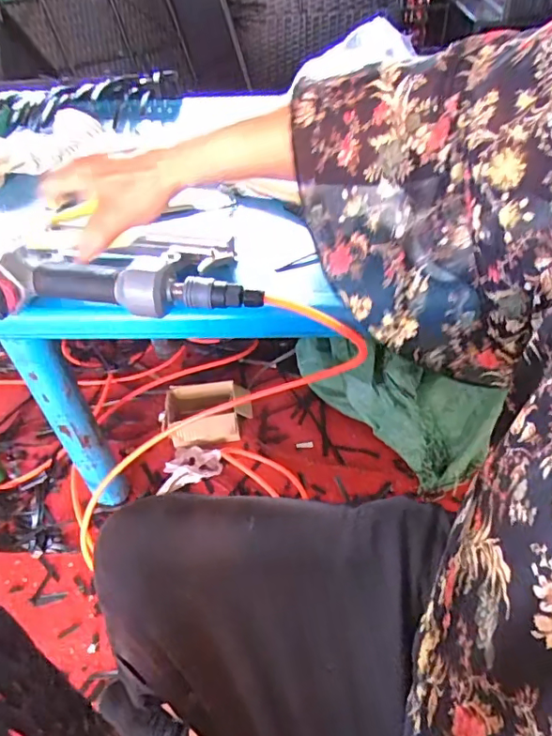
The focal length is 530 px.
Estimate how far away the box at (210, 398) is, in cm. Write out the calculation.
Edges: (164, 414), (252, 414)
True size ≈ 17.0 cm
Size in pixels = 252 - 164 = 88 px
Depth = focal length * true size / size in pixels = 530 * 17.0 / 88 = 102.4 cm
